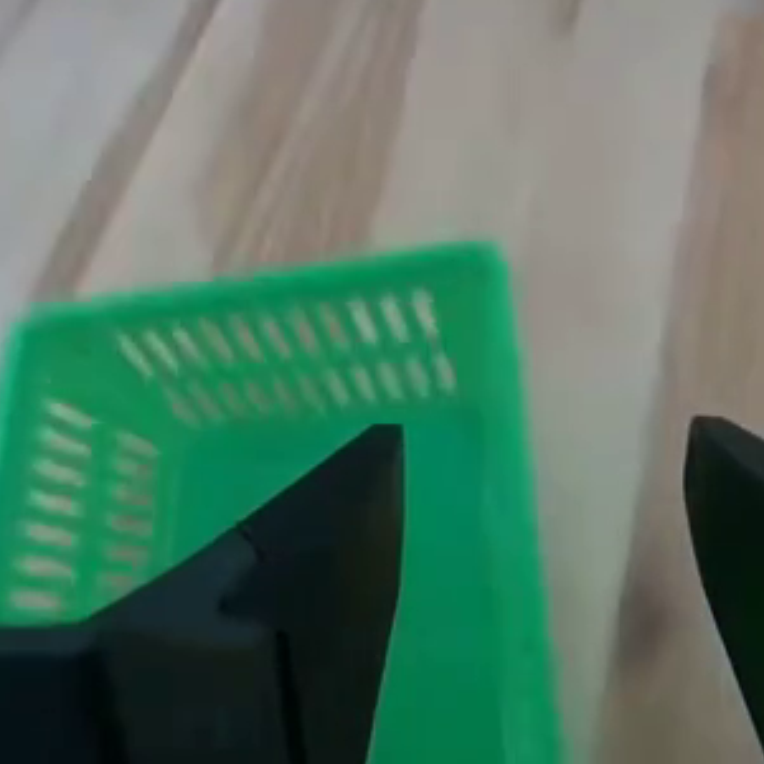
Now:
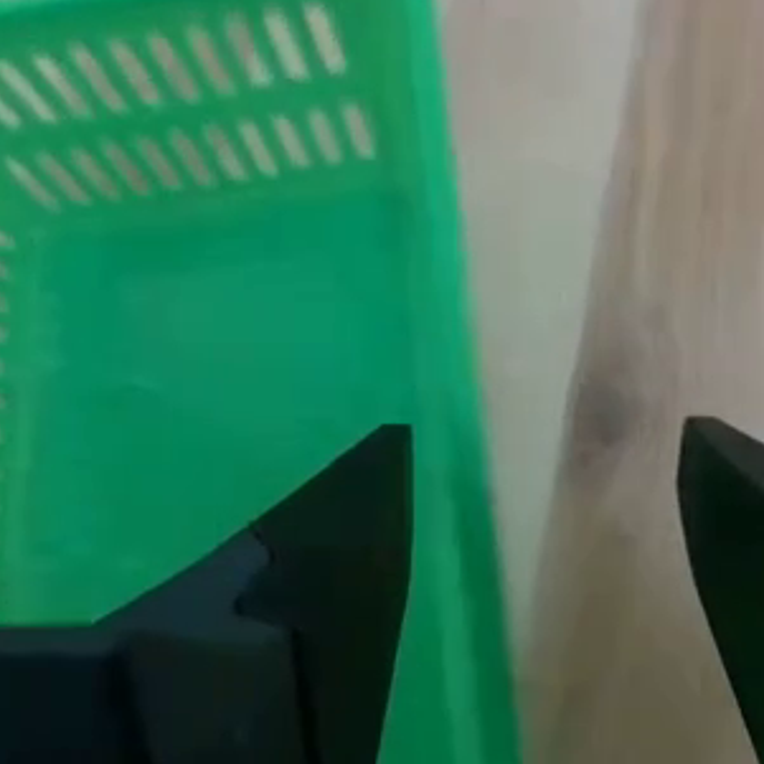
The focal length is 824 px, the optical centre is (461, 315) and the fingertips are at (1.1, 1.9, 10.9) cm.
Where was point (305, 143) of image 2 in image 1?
[402, 381]
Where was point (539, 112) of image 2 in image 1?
[590, 350]
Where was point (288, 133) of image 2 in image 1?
[388, 374]
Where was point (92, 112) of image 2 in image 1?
[237, 362]
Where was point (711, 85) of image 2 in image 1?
[736, 331]
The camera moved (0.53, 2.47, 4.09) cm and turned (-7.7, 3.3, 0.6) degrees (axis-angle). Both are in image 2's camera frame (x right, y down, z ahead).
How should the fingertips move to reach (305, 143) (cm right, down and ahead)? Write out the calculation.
Same point in image 1: (402, 381)
Lens distortion: small
Without the rotation = (402, 381) rotated by (7.7, -3.3, -0.6) degrees = (354, 271)
Disparity in y = 271 - 143 = 128 px
Pixels from centre = 271 - 315 = -44 px
Depth = (focal length · move down - pixels from centre · move ahead) / disparity = (824 · 2.47 - (-44) · 4.09) / 128 = (2035.28 - (-179.96)) / 128 = 2215.24 / 128 = 17.3 cm
Right of the camera = (x - centre x) · depth / focal length = (305 - 461) · 17.3 / 824 = -3.3 cm
Down from the camera = (y - centre y) · depth / focal length = (143 - 315) · 17.3 / 824 = -3.6 cm
From the fingertips = (right, down, depth) - fingertips = (-3.3, -3.6, 17.3) - (1.1, 1.9, 10.9) = (-4.4, -5.5, 6.4) cm
Between the fingers? no
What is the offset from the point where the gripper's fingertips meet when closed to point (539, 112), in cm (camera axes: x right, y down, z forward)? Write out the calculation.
Same point in image 1: (590, 350)
Lens distortion: small
Without the rotation = (590, 350) rotated by (7.7, -3.3, -0.6) degrees = (542, 238)
Disparity in y = 238 - 112 = 126 px
Pixels from centre = 238 - 315 = -77 px
Depth = (focal length · move down - pixels from centre · move ahead) / disparity = (824 · 2.47 - (-77) · 4.09) / 126 = (2035.28 - (-314.93)) / 126 = 2350.21 / 126 = 18.7 cm
Right of the camera = (x - centre x) · depth / focal length = (539 - 461) · 18.7 / 824 = 1.8 cm
Down from the camera = (y - centre y) · depth / focal length = (112 - 315) · 18.7 / 824 = -4.6 cm
From the fingertips = (right, down, depth) - fingertips = (1.8, -4.6, 18.7) - (1.1, 1.9, 10.9) = (0.7, -6.5, 7.8) cm
Between the fingers? no
